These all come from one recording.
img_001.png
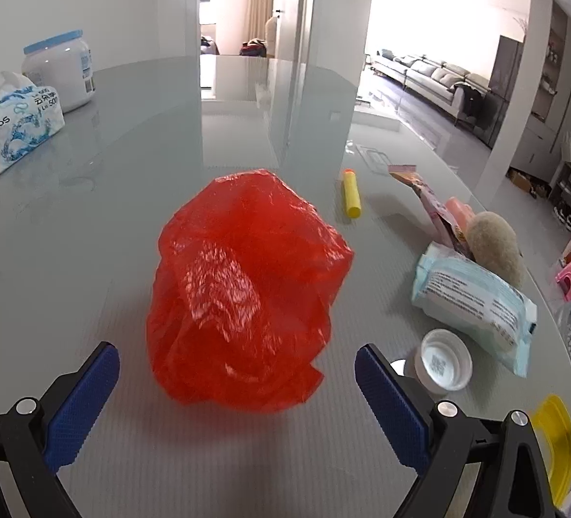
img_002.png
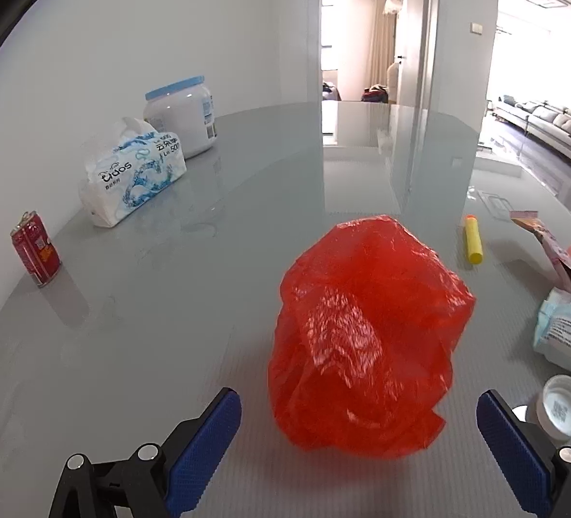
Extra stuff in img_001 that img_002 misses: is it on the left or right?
Right.

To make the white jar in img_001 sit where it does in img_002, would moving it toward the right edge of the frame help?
Yes.

